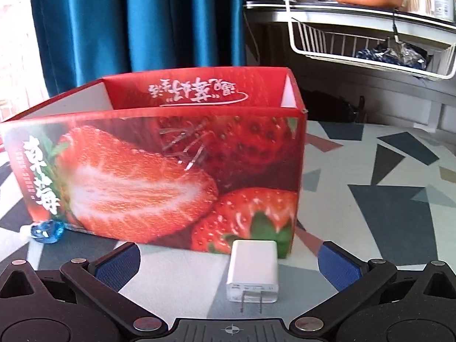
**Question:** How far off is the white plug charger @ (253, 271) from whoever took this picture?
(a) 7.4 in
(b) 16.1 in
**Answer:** (a)

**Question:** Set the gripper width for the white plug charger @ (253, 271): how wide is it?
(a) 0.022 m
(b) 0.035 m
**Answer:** (b)

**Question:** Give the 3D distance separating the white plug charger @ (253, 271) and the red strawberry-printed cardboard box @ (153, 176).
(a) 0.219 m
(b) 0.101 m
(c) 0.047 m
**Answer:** (b)

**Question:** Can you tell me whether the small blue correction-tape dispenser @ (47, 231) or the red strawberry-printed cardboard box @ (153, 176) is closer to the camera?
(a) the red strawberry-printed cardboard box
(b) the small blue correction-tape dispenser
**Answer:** (a)

